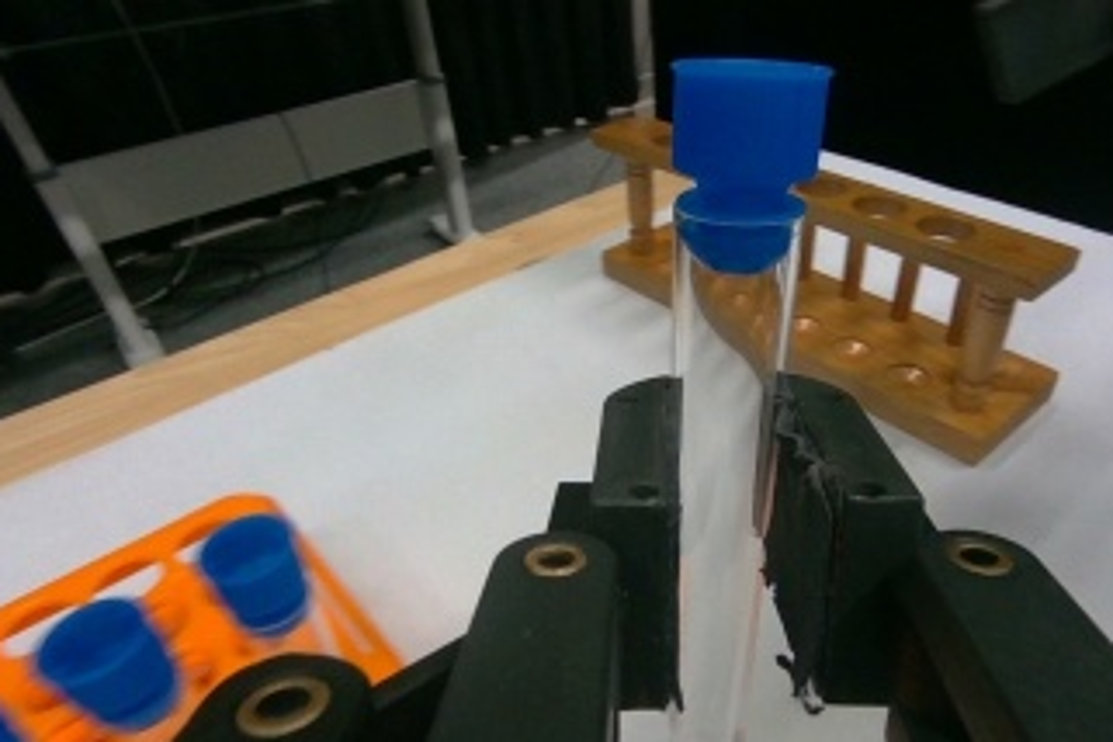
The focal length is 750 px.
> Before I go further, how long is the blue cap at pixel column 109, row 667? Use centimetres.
around 2.2 centimetres
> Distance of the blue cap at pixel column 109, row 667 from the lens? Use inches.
around 4.5 inches
